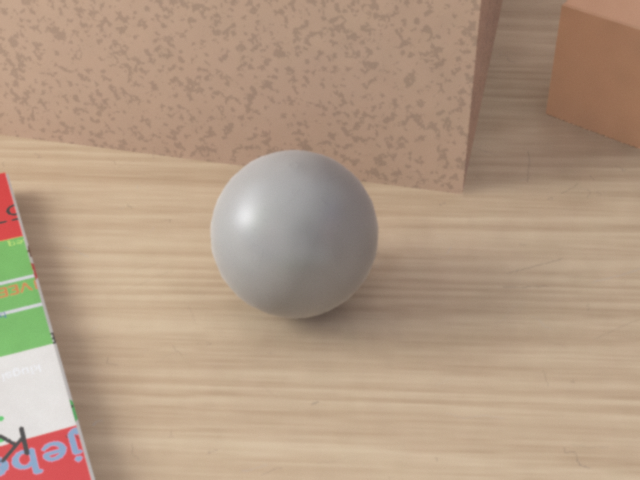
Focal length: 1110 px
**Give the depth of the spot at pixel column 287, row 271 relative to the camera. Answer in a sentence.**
I'd say 13.8 in.

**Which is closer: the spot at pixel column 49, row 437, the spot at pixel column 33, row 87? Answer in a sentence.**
The spot at pixel column 49, row 437 is closest.

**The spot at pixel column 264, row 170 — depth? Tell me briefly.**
Estimated at 14.1 in.

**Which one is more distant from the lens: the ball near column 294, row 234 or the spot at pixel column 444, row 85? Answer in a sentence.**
The spot at pixel column 444, row 85 is farther.

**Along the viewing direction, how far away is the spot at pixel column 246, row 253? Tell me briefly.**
About 13.9 in from the camera.

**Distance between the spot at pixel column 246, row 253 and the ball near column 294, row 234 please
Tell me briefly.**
Around 0.7 in.

